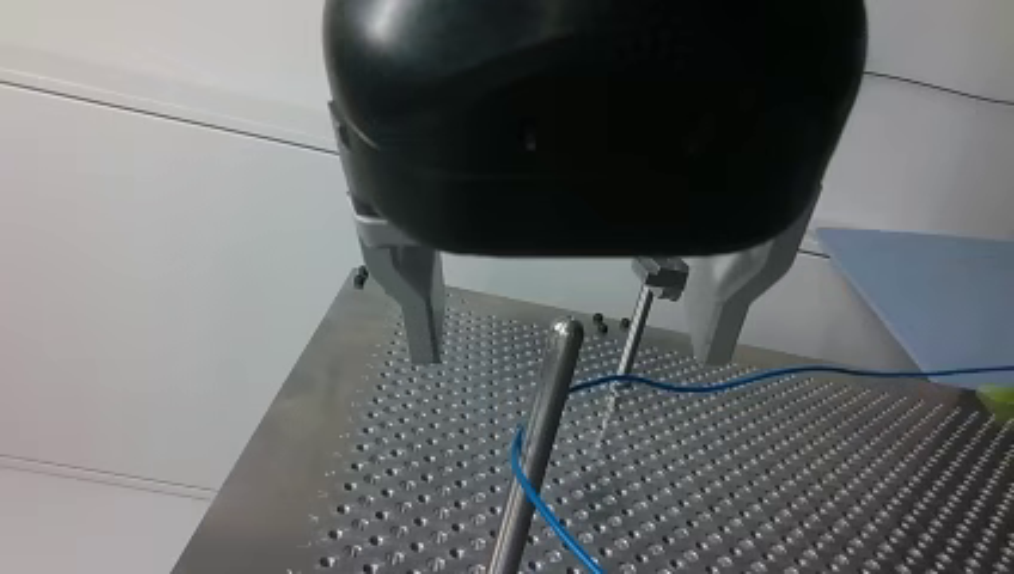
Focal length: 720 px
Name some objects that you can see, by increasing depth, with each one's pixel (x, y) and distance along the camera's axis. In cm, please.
- metal rod: [565, 338]; 24.1 cm
- metal rod: [639, 316]; 59.3 cm
- light blue board: [948, 302]; 104.4 cm

